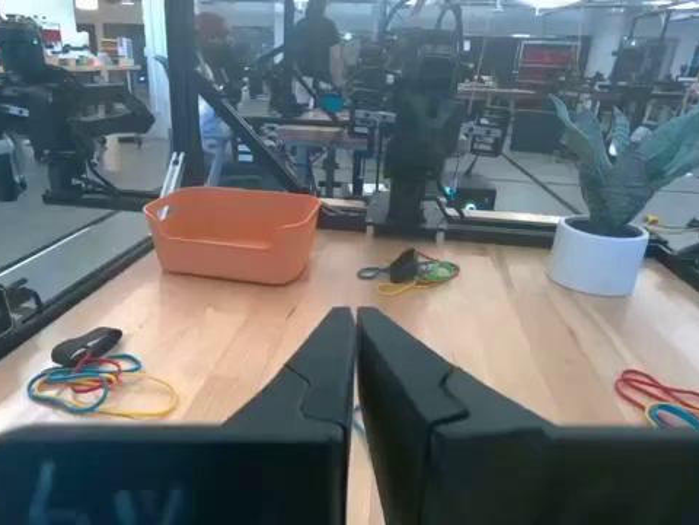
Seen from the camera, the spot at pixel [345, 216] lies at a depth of 768 mm.
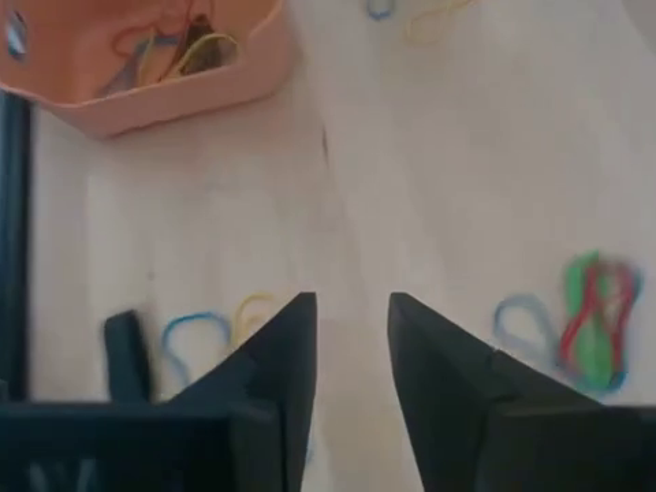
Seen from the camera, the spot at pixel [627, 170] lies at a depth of 288 mm.
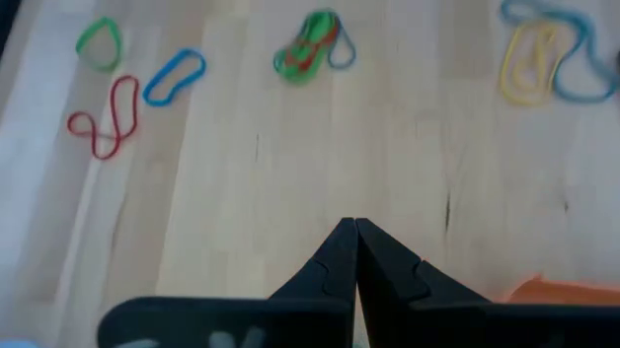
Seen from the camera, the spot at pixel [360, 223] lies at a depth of 101 mm.
